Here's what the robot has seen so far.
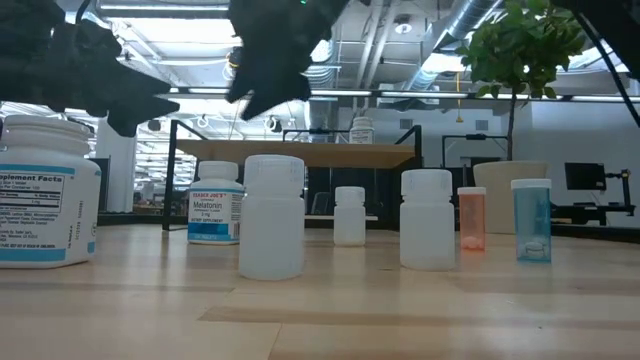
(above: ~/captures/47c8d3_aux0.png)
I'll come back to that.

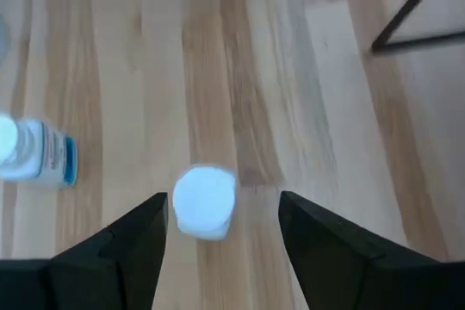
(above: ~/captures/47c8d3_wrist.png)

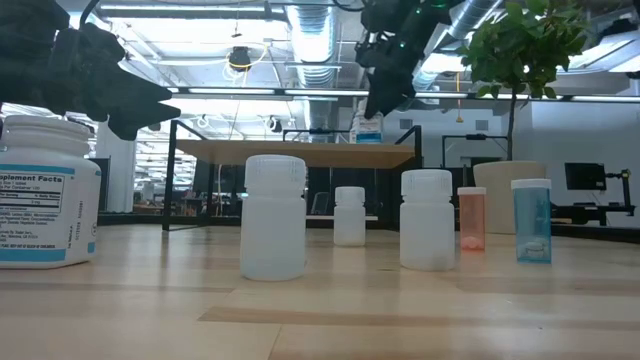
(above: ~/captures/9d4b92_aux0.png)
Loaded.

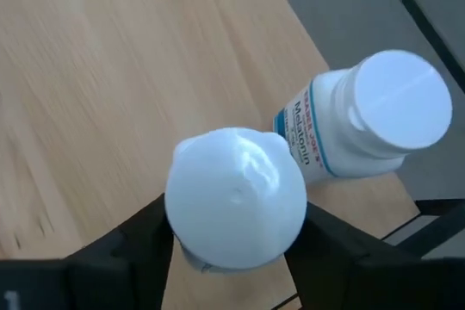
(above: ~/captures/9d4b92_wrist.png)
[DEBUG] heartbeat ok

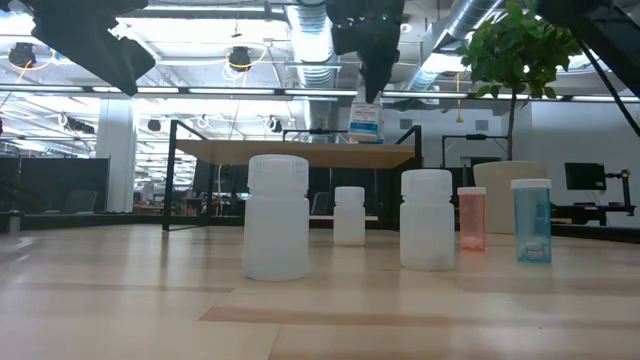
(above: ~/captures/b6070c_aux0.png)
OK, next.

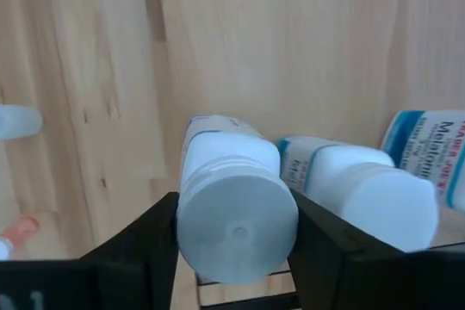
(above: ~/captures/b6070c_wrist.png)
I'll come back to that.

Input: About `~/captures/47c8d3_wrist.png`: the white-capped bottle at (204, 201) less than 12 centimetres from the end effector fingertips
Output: Yes.
